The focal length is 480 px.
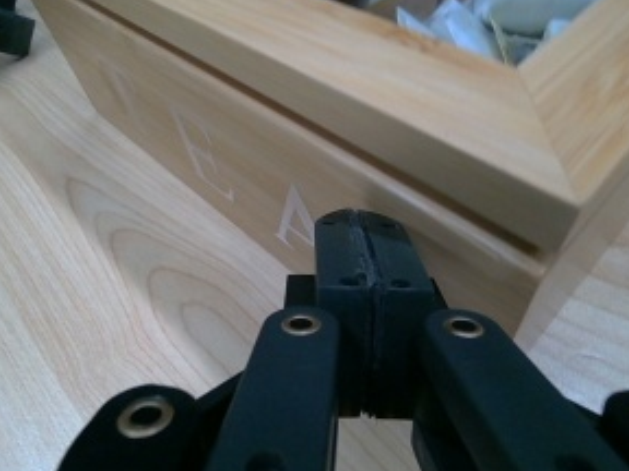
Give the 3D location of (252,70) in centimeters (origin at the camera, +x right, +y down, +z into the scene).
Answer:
(-1.4, -3.6, 10.3)

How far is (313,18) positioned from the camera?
0.101 m

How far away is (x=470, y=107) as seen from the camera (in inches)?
3.07

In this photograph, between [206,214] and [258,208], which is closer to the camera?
[258,208]

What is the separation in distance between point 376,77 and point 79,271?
0.488 feet

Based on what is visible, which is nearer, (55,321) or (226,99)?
(226,99)

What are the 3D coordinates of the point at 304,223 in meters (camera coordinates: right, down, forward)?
(-0.003, -0.003, 0.134)

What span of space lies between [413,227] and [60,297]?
148 millimetres

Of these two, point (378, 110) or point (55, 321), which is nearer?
point (378, 110)

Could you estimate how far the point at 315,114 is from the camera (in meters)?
0.096

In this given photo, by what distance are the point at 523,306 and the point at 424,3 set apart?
0.332 feet

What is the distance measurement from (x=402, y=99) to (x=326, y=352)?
1.76 inches

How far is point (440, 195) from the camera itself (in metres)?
0.088

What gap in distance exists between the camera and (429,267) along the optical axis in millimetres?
84

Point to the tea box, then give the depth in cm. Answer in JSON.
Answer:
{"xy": [378, 114], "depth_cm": 8.1}

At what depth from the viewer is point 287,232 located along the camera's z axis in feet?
0.493

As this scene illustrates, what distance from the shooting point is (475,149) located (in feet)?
0.237

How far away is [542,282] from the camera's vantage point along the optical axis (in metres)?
0.079
